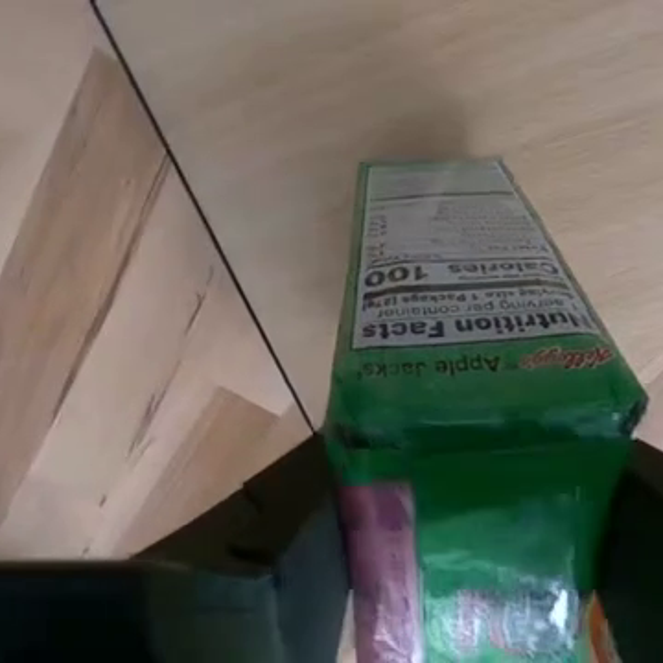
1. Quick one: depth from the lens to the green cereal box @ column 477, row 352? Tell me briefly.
About 8.0 cm from the camera.
